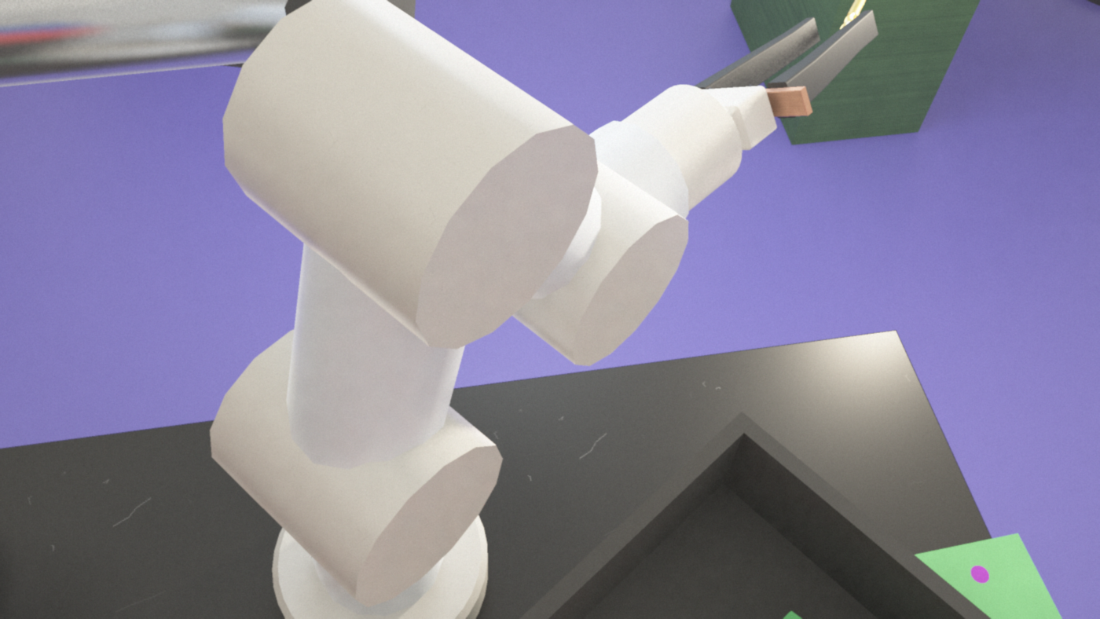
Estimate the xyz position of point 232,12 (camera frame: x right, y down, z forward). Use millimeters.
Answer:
(-156, -146, 496)

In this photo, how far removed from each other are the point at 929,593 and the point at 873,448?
0.494 ft

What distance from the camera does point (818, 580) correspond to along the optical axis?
65.8cm

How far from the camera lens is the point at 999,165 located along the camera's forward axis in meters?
1.79

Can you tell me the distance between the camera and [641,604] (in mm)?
644

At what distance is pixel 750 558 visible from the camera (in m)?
0.67

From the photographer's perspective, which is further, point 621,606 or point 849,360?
point 849,360

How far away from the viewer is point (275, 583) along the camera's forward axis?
61.1cm

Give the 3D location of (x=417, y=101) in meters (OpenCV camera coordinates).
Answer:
(-0.046, -0.073, 0.354)

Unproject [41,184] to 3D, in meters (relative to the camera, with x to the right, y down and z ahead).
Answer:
(-0.834, -0.205, 1.659)

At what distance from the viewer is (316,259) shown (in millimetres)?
404

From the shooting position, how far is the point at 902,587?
1.981 feet

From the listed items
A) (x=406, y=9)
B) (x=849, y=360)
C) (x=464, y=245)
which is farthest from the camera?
(x=849, y=360)

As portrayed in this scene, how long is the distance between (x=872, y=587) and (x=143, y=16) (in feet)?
1.71

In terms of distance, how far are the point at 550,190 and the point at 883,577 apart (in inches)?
14.59

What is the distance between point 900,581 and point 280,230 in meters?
1.24

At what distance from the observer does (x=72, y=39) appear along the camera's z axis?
1.509 ft

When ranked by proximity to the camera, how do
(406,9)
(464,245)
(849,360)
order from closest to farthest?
(464,245) → (406,9) → (849,360)

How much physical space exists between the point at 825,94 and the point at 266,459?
1423 millimetres

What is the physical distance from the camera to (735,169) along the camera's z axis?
622 millimetres

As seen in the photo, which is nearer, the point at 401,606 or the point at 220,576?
the point at 401,606

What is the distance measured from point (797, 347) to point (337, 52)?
1.633ft
